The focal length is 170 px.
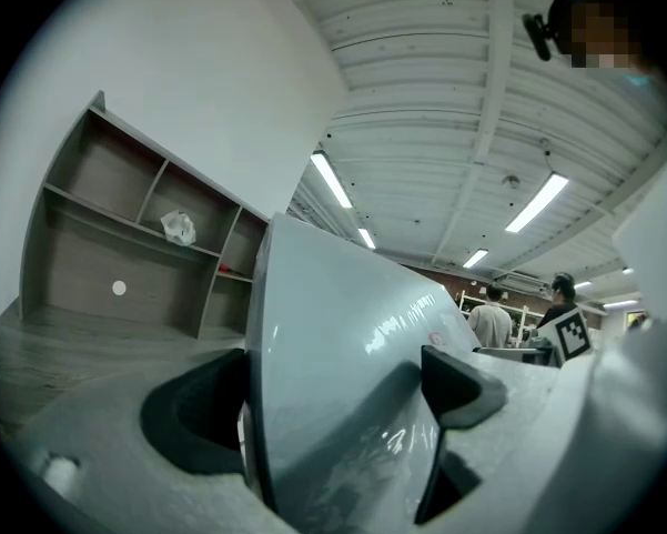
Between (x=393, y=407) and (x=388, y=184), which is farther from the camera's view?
(x=388, y=184)

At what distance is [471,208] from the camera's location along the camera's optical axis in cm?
213.4

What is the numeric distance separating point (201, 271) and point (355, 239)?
4.778m

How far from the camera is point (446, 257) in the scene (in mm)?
4198

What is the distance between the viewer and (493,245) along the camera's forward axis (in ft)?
9.002

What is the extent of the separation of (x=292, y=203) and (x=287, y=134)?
335.5 cm

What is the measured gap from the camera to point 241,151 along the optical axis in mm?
617

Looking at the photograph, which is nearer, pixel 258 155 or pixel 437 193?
pixel 258 155

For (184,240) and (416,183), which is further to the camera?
(416,183)

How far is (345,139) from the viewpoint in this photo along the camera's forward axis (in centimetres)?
181.7

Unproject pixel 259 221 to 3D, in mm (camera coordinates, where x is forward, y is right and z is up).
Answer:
(725, -342, 211)

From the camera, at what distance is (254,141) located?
65.4 centimetres

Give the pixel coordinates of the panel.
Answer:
[339, 368]

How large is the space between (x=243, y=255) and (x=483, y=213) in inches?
128.88

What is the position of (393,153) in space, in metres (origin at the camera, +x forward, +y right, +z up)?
(1.805, 0.739, 1.426)

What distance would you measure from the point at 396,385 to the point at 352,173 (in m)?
2.838

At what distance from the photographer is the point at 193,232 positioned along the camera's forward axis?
0.454m

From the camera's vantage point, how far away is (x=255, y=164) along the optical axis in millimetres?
704
